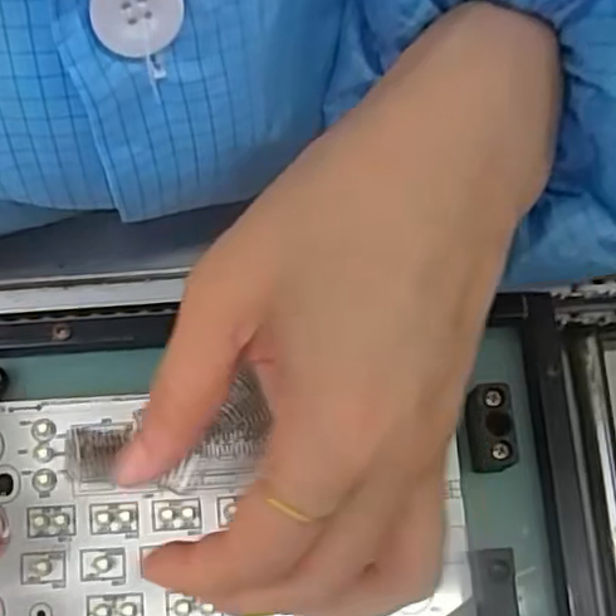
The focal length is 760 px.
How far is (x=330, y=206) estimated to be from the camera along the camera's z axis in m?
0.18

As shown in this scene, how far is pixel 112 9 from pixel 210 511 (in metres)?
0.16

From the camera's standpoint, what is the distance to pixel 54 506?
0.844 feet

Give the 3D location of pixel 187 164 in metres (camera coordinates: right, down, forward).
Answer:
(-0.034, -0.036, 0.214)

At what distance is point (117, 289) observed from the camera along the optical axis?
0.959 ft

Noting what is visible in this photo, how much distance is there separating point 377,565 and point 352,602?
15mm

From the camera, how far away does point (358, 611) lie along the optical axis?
0.21 m

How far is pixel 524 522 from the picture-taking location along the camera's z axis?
10.80 inches

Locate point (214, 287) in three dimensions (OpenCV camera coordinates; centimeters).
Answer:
(-2.4, -0.4, 19.3)

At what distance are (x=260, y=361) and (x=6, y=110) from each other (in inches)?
3.33

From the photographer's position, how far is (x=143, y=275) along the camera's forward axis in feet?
0.95

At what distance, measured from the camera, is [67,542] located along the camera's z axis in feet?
0.83

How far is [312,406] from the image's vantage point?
0.17 metres

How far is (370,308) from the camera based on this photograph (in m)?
0.17

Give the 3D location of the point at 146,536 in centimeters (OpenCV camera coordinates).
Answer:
(-5.8, 8.2, 25.7)

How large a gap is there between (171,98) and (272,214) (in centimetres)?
3.8
